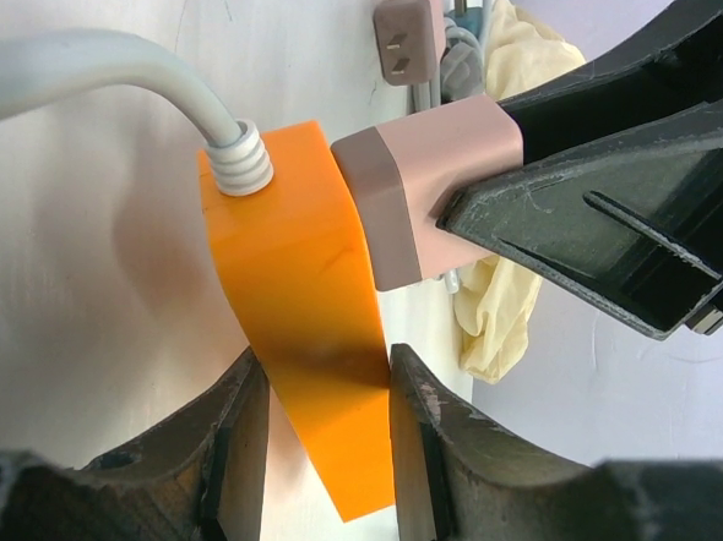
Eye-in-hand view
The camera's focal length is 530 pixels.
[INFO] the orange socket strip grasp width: 2.9 cm
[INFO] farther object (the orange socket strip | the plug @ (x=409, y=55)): The plug
